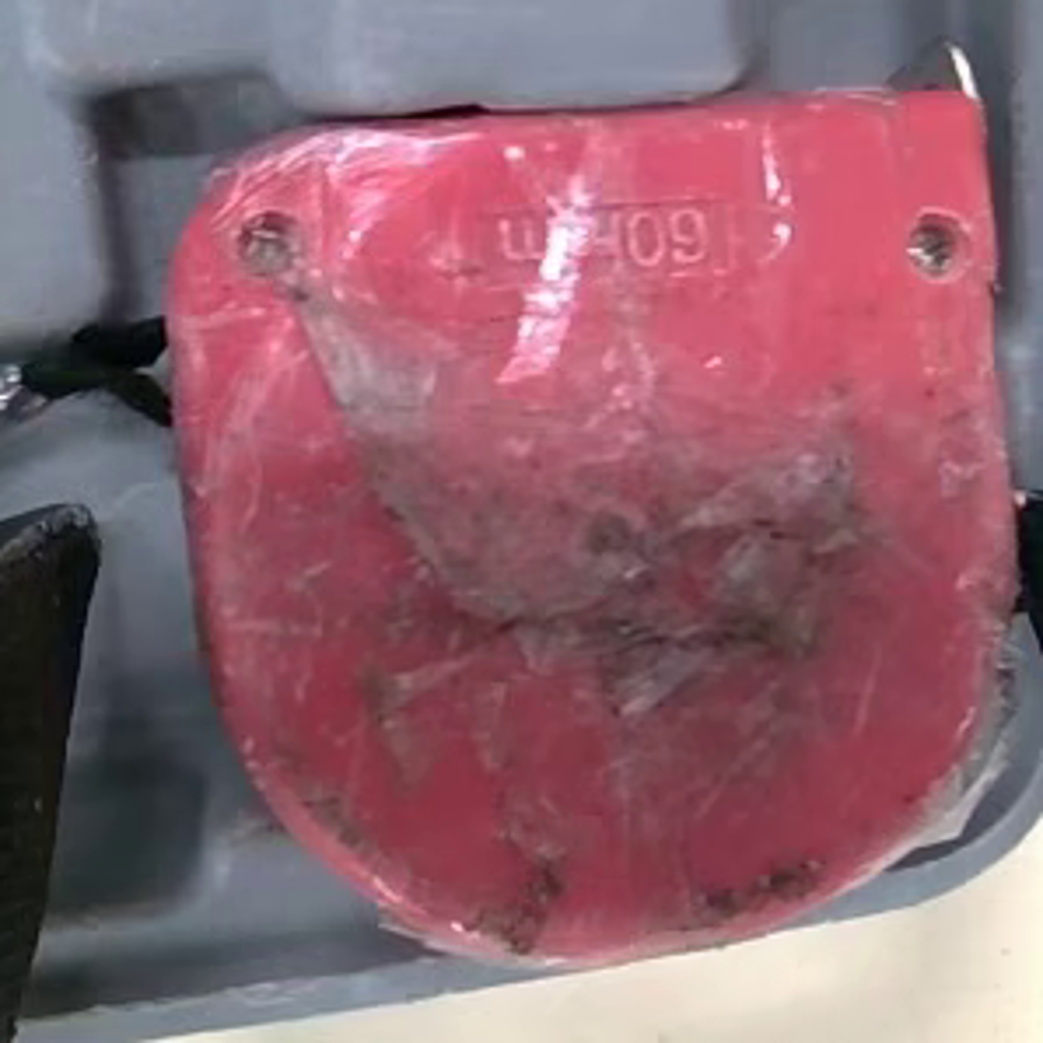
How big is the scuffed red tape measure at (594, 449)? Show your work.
Physical size ≈ 5.5 cm
Edge pixels: (572, 117), (628, 955)
Size in pixels = √((628 − 572)² + (955 − 117)²) = 840 px
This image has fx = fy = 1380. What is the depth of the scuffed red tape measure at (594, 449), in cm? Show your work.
Depth = focal length × physical size / size in pixels = 1380 × 5.5 / 840 = 9.0 cm
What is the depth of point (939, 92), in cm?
9.6
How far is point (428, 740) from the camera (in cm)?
9.0
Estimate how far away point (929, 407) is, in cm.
9.3
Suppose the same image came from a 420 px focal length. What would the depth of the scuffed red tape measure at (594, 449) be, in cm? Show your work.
Depth = focal length × physical size / size in pixels = 420 × 5.5 / 840 = 2.8 cm
